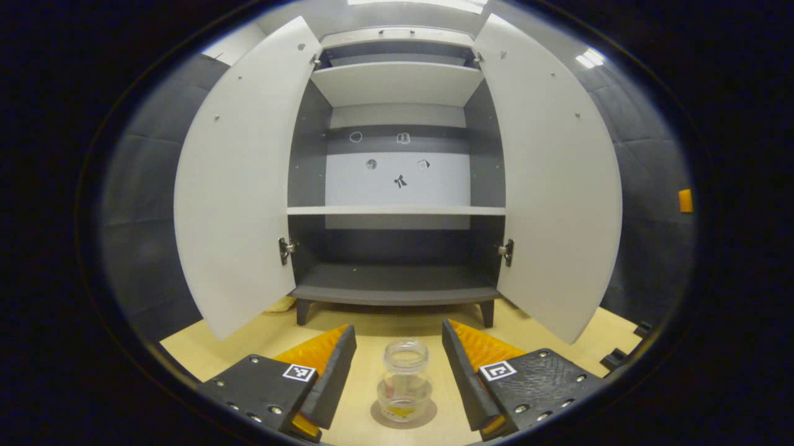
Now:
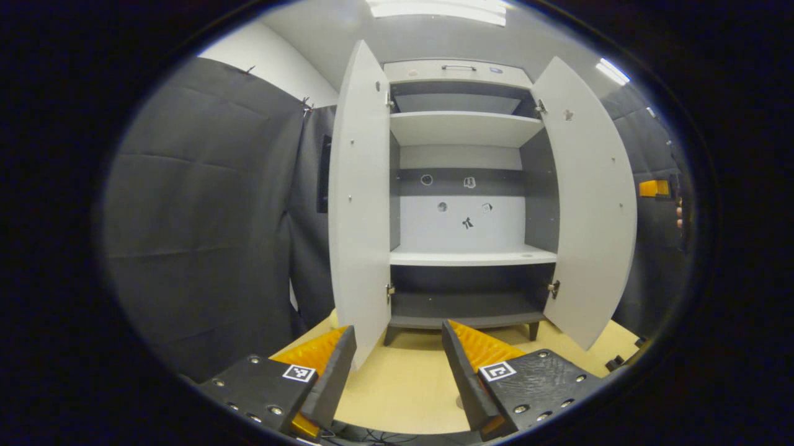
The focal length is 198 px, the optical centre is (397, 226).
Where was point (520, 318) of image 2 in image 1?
[468, 294]
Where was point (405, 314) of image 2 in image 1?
[318, 285]
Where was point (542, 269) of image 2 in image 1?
[492, 230]
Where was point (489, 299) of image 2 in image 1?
[428, 271]
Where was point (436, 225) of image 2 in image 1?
[364, 183]
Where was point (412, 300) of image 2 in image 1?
[331, 270]
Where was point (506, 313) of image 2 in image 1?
[446, 287]
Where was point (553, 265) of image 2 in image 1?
[502, 220]
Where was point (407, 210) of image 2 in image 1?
[332, 169]
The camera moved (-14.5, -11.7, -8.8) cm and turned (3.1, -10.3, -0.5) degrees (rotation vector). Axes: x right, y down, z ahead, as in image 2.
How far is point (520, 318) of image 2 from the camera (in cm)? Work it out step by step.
Match in image 1: (468, 294)
Lens distortion: too large to triangulate
Depth ≈ 44.8 cm
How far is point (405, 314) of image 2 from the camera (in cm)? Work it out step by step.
Match in image 1: (318, 285)
Lens distortion: too large to triangulate
Depth ≈ 54.5 cm
